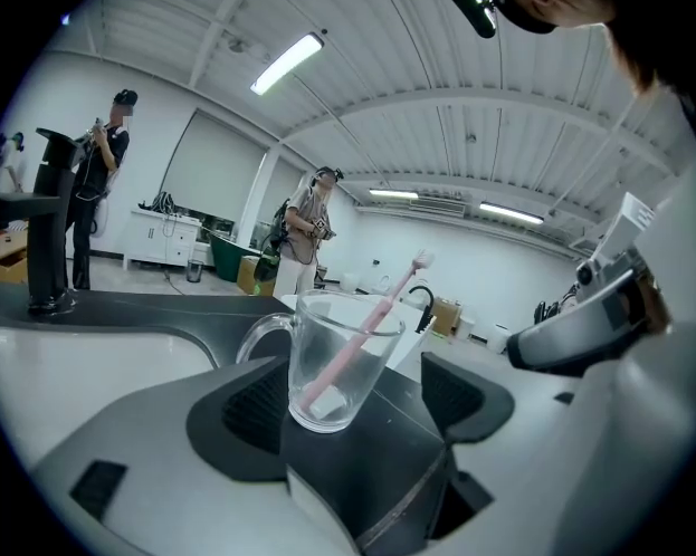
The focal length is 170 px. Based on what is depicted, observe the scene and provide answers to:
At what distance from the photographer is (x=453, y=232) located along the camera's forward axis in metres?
3.67

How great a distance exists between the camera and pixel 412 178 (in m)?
2.87

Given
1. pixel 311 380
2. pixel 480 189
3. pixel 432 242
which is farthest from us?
pixel 432 242

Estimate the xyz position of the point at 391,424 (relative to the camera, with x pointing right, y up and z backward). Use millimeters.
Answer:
(41, -143, -131)

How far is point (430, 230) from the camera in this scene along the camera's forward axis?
3974 millimetres

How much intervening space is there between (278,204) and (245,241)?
1.11 metres

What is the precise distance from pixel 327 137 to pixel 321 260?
9.629 feet

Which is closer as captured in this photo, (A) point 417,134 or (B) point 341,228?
(A) point 417,134

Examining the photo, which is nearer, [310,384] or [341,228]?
[310,384]

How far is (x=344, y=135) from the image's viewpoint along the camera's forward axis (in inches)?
92.97

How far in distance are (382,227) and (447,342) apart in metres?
3.44

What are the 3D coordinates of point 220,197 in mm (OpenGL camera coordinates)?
(-2338, 1465, -2493)

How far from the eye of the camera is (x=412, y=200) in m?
3.72

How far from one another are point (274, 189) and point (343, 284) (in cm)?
295.5

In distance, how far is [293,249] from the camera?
4.445 ft

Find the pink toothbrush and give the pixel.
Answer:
[359,341]

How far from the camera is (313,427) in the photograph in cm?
10.7

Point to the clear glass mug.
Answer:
(333, 363)

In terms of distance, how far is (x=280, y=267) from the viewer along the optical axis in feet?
4.53
